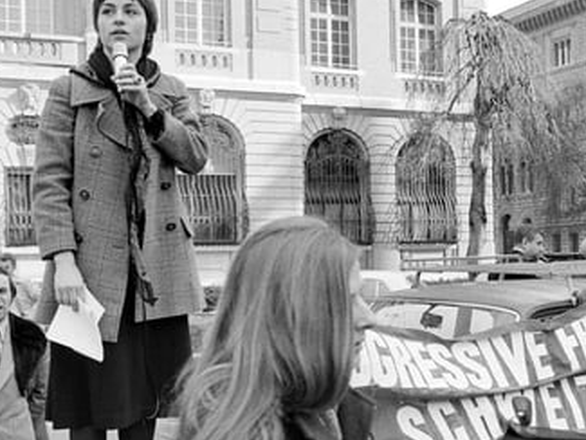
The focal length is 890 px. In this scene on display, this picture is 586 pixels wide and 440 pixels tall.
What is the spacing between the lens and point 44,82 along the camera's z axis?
25834 mm

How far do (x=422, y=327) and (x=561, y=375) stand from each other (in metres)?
1.32

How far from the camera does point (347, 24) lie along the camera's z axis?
102 ft

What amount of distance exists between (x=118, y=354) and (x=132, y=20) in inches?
49.1

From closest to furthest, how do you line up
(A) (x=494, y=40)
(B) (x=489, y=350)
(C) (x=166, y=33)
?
(B) (x=489, y=350) < (A) (x=494, y=40) < (C) (x=166, y=33)

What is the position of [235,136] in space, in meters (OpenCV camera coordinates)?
(-1.81, -2.63, 28.28)

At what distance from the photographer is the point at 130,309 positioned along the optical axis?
332 cm

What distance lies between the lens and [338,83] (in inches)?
1205

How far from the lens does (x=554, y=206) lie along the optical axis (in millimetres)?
49872

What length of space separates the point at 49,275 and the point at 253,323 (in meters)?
1.74

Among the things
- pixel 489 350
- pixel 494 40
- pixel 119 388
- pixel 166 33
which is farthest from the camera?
pixel 166 33

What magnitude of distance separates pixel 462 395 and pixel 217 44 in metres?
25.1

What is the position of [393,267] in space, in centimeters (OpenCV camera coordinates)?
(330, 157, 2919)

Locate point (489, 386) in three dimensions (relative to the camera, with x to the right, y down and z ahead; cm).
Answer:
(102, 87, 461)

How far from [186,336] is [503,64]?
67.3ft

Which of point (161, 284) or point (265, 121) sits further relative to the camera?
point (265, 121)

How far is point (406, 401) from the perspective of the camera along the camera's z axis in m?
4.38

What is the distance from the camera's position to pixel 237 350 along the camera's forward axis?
1.85 m

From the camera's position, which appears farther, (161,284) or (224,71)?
(224,71)

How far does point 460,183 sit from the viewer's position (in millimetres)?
31212

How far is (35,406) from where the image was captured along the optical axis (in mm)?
5534

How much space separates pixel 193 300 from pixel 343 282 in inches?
65.6

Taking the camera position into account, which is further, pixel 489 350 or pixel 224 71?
pixel 224 71
